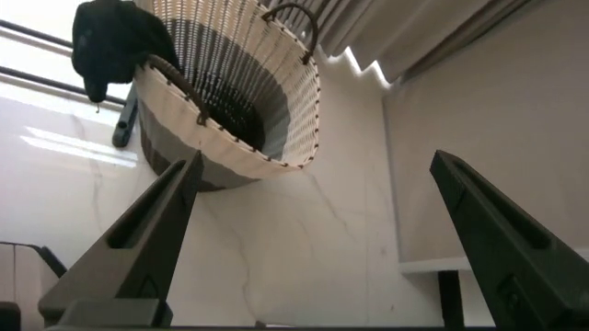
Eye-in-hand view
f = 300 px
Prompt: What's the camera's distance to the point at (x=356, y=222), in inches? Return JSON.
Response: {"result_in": 49.6}

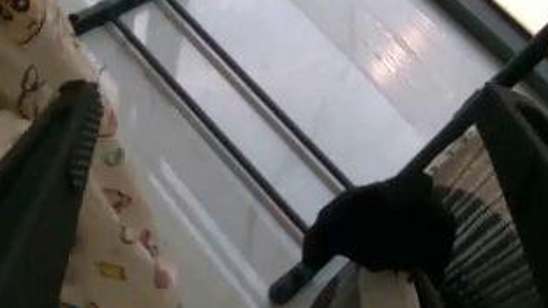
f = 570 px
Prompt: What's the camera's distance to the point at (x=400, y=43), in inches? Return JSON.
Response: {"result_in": 54.1}

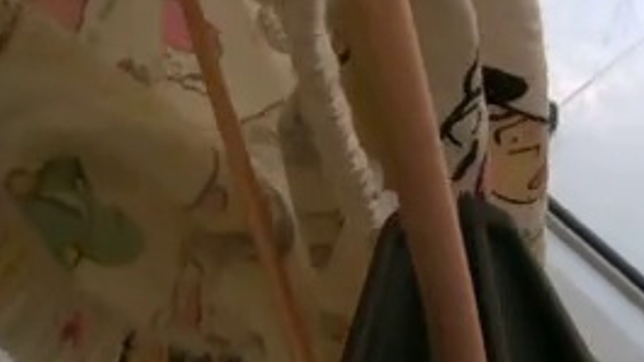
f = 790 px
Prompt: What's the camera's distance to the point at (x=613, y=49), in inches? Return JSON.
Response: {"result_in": 46.0}

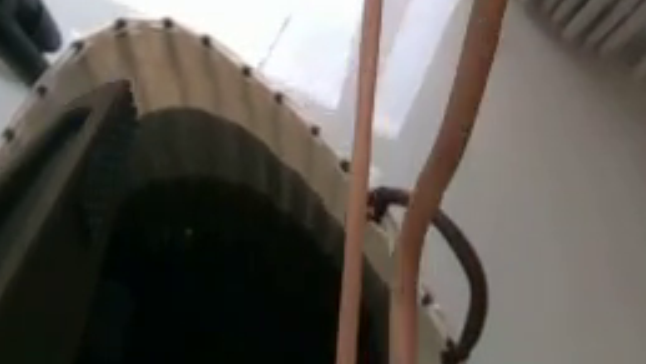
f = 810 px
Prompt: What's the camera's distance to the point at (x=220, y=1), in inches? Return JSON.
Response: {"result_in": 41.3}

